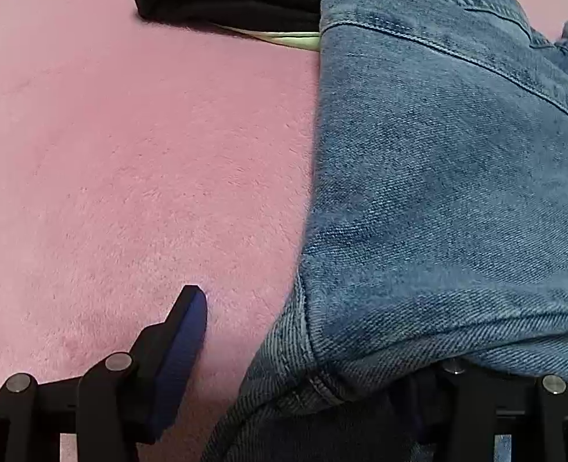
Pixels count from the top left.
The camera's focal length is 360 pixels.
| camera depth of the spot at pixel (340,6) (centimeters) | 17.0 |
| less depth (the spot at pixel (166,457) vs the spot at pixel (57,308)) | spot at pixel (166,457) |
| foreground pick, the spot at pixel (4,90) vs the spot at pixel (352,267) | spot at pixel (352,267) |
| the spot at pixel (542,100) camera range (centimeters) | 15.9 |
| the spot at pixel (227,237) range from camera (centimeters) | 14.1 |
